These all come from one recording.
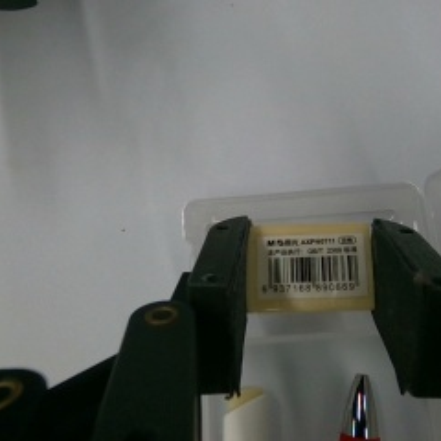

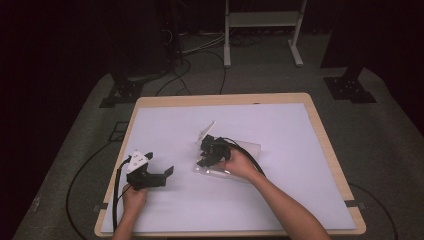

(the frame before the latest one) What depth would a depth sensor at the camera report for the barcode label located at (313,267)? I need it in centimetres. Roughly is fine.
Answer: 9 cm
